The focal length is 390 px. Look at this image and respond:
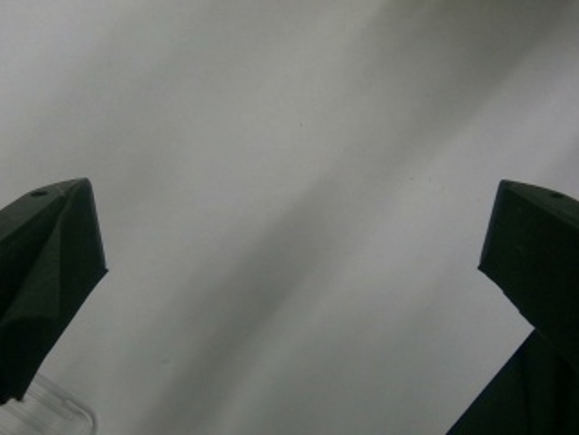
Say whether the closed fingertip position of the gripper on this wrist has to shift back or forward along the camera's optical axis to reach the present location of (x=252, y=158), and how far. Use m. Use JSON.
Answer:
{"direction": "forward", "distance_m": 0.045}

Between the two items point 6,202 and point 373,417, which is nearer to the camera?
point 6,202

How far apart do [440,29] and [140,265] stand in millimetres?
150

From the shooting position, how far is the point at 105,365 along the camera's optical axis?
15.3 centimetres

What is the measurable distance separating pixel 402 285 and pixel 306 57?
3.89 inches

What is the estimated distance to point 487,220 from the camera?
0.164 metres

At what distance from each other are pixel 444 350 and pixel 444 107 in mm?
100

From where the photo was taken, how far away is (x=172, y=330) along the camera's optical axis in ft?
0.508

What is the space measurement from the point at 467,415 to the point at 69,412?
0.165 meters

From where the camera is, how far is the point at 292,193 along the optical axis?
0.155m

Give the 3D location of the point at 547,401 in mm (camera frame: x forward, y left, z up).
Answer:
(172, -111, -79)

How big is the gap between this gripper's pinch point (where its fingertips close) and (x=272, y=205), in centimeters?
4.8

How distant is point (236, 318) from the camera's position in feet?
0.515

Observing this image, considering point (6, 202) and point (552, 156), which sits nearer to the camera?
point (6, 202)

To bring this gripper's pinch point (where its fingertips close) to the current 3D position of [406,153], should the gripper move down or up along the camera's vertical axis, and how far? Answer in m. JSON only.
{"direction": "up", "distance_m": 0.021}

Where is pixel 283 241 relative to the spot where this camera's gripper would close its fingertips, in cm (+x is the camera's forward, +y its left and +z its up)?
(4.9, 0.3, -1.4)

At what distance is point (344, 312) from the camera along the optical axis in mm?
161

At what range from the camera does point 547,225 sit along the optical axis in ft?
0.248

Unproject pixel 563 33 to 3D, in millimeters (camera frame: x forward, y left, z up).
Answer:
(162, -111, 74)

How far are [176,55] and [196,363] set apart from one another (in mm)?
121

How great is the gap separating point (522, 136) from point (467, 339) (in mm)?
87

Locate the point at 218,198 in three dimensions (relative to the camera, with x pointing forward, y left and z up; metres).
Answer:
(0.153, 0.028, 0.007)

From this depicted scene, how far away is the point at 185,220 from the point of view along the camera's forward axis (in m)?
0.152

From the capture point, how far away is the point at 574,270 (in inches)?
2.76
